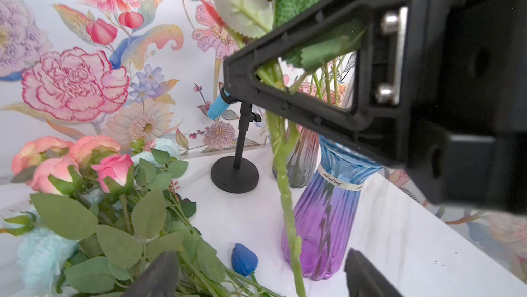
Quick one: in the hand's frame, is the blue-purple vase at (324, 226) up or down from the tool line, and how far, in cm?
down: 16.8 cm

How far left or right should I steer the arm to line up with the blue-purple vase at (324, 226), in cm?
right: 8.8 cm

